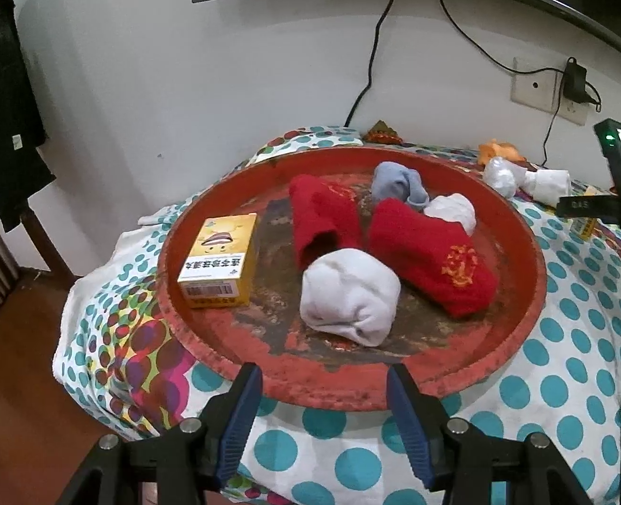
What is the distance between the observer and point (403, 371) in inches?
4.03

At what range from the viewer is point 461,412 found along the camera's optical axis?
0.13 meters

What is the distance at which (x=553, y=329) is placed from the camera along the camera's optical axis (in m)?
0.17

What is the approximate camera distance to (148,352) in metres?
0.19

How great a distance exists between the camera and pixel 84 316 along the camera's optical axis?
38.6cm

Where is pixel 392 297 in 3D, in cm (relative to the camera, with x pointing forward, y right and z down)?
(16.6, 4.8, 2.6)

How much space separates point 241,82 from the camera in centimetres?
48.0

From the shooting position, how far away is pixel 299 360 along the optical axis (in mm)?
175

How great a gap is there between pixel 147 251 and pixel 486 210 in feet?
1.99

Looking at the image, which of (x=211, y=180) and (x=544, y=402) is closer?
(x=544, y=402)

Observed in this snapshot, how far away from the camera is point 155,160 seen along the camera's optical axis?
24.97 inches

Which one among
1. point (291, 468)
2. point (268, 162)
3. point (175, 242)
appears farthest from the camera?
point (268, 162)

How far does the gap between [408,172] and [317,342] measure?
0.18 m

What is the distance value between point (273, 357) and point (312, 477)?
0.08 m

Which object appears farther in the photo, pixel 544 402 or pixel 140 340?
pixel 140 340

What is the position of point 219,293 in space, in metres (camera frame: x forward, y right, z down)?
(0.205, -0.067, 0.029)

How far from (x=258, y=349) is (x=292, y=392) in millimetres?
68

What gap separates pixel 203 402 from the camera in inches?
6.11

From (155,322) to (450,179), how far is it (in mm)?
336

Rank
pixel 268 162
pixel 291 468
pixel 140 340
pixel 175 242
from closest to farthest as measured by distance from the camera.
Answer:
pixel 291 468, pixel 140 340, pixel 175 242, pixel 268 162

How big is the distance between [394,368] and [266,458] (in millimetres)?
90

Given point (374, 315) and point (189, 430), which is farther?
point (374, 315)

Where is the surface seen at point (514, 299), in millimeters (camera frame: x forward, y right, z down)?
(188, 162, 32)
